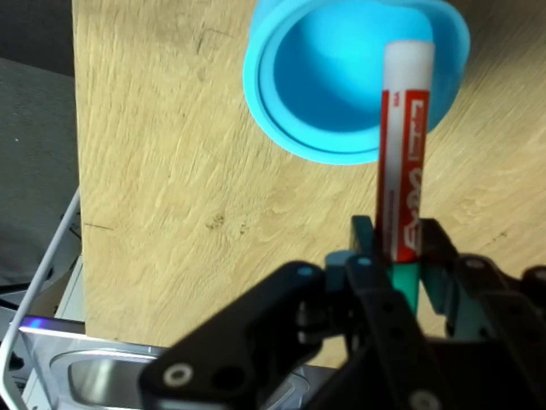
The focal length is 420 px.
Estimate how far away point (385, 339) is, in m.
0.086
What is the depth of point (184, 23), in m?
0.241
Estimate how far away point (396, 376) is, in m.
0.074
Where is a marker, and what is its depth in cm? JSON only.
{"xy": [408, 54], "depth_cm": 13.4}
